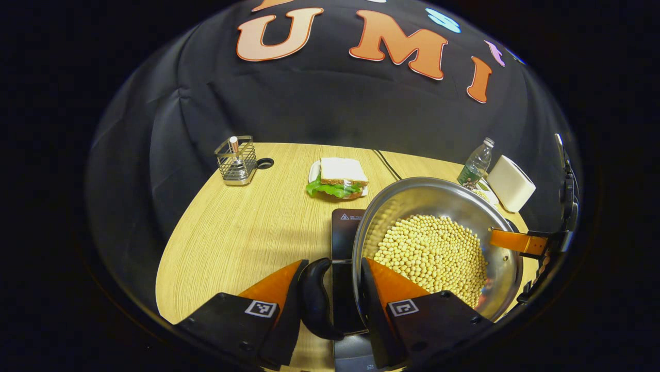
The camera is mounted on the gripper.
Question: Compared with the pot at x=439, y=243, is the surface at x=262, y=241 farther from the camera?
Answer: Yes.

Question: From the camera, how far is the cooktop at x=346, y=232? I need it in mm. Number only.
Answer: 192

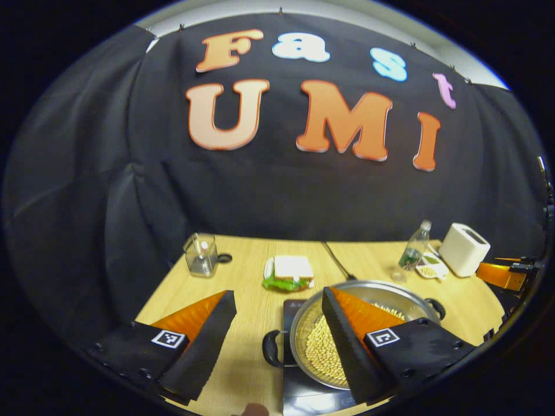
Question: Compared with the surface at x=344, y=344, is the surface at x=171, y=221 farther from the camera?
Answer: Yes.

Question: From the camera, how far is the surface at x=267, y=108? I need it in mm. Number only.
Answer: 513

